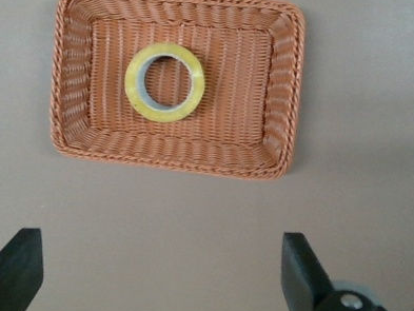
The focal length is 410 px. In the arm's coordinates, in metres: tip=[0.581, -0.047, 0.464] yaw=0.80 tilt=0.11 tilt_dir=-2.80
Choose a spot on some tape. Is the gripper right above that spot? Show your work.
Tape: at (134, 83)
Spot straight below the gripper: (213, 128)
Gap right in the image ~ -0.111 m
Gap up in the image ~ 0.071 m
Image right, in the arm's axes = (cos(yaw), sin(yaw)) = (cos(0.80), sin(0.80)) = (0.697, 0.717)
Image up, in the arm's axes = (-sin(yaw), cos(yaw)) = (-0.717, 0.697)
Move = gap right * image right + gap up * image up = -0.111 * (0.697, 0.717) + 0.071 * (-0.717, 0.697) = (-0.128, -0.030) m
Goal = tip + move = (0.581, -0.047) + (-0.128, -0.030) = (0.453, -0.077) m
Length of the move = sqrt((-0.128)**2 + (-0.030)**2) = 0.131 m
Lined up (within 0.02 m)? 0.131 >= 0.02, so no
